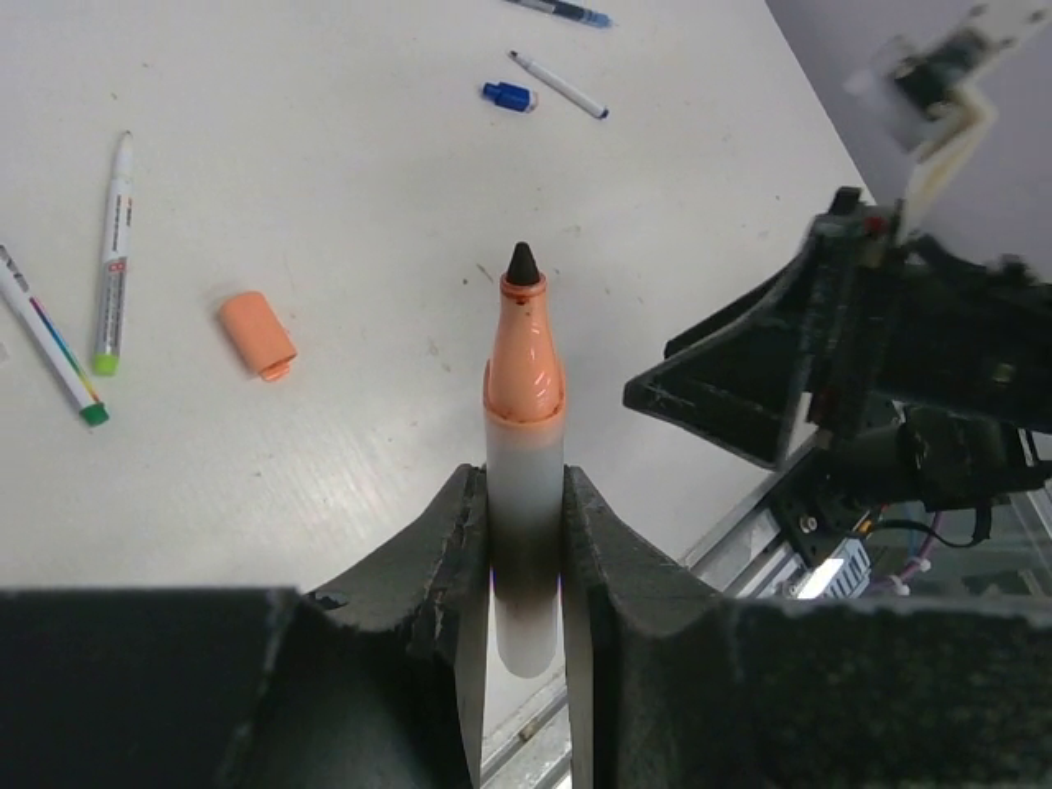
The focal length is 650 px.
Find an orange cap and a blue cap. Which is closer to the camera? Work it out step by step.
Orange cap: at (247, 316), depth ≈ 32.3 cm
Blue cap: at (505, 94), depth ≈ 45.3 cm
Compare the depths: 32.3 < 45.3
Closer: orange cap
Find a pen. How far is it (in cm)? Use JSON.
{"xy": [119, 201], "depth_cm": 31.7}
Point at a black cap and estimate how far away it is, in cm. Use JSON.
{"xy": [523, 272], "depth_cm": 10.0}
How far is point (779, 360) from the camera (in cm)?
25.2
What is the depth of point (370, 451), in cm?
35.4
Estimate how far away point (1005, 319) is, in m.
0.233
